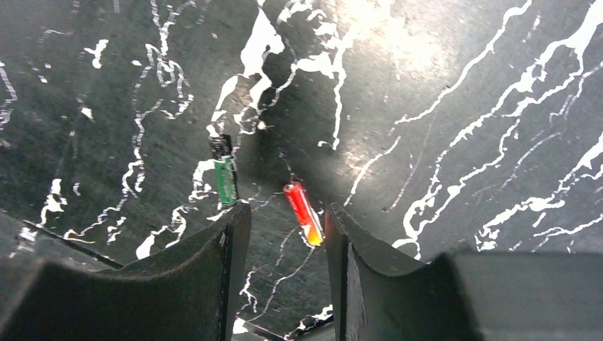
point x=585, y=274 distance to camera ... 33 millimeters
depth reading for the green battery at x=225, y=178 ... 179 millimeters
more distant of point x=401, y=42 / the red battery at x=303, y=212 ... the red battery at x=303, y=212
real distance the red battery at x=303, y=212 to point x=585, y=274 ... 159 millimeters
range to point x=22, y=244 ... 215 millimeters
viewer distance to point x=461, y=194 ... 191 millimeters
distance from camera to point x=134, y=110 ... 171 millimeters
